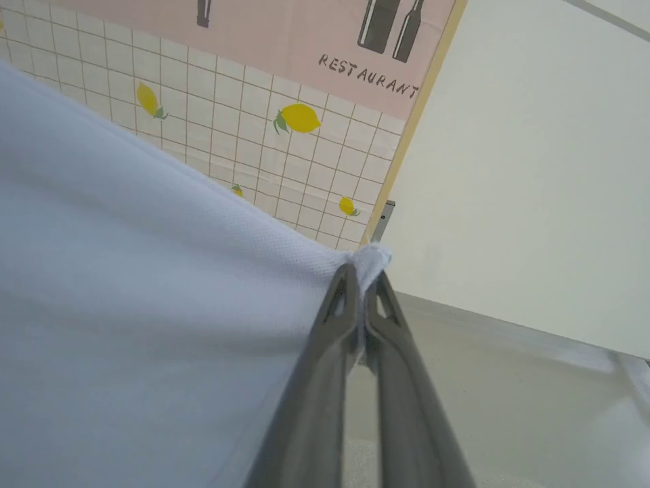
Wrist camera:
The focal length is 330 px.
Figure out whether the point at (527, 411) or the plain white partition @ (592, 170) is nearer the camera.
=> the plain white partition @ (592, 170)
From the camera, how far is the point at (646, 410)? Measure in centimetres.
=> 94.6 cm
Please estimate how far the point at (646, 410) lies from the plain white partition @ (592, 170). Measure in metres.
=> 0.822 m
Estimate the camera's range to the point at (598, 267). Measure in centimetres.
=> 87.7 cm
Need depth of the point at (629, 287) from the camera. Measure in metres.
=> 0.900 m
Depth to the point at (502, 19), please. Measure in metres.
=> 0.610 m
